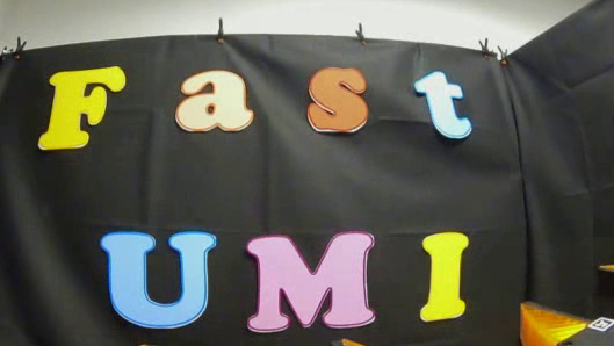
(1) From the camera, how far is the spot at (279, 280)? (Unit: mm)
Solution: About 984 mm
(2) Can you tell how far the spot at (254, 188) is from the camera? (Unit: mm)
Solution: About 1057 mm
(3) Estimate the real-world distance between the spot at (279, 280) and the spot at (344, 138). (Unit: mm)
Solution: About 499 mm
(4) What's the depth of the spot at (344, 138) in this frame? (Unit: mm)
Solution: About 1118 mm
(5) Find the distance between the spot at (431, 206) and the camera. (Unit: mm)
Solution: About 1068 mm
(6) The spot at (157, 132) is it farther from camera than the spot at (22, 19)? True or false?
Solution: False
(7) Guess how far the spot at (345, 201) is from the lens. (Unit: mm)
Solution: About 1059 mm
